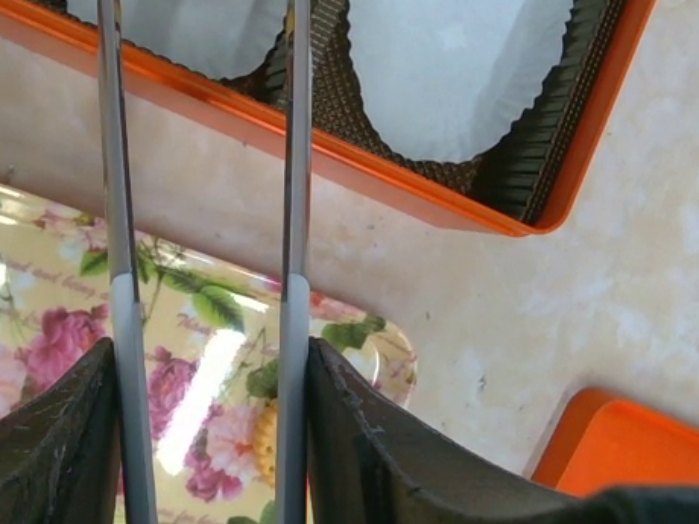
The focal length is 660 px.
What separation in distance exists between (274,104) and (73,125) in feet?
0.248

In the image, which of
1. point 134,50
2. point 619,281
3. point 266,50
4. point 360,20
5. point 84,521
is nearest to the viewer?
point 84,521

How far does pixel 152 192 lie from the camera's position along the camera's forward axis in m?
0.245

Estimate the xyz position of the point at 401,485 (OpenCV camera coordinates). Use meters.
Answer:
(0.005, 0.024, 0.071)

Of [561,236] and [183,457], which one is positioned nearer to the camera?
[183,457]

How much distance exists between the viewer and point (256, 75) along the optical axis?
0.793 ft

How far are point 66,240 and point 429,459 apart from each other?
0.618 feet

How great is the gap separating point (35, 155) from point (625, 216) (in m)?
0.268

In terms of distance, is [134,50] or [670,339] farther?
[670,339]

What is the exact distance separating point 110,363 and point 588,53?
0.219 meters

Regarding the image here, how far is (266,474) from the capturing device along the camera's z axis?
269 millimetres

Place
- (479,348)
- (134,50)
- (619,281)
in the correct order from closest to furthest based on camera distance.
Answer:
(134,50), (479,348), (619,281)

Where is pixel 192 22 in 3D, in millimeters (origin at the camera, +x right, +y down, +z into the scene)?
(-58, -88, 234)

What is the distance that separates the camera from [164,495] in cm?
25.6

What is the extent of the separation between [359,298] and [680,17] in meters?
0.204

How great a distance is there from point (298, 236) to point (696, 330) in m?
0.291

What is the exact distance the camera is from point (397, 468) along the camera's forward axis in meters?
0.079

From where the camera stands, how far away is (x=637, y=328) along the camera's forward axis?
13.72 inches

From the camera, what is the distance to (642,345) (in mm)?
351

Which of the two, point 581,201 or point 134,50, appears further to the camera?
point 581,201

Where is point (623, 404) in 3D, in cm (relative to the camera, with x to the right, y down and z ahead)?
(12.8, 6.8, 33.7)

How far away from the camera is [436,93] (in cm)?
28.1

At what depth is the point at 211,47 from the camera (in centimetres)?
23.6
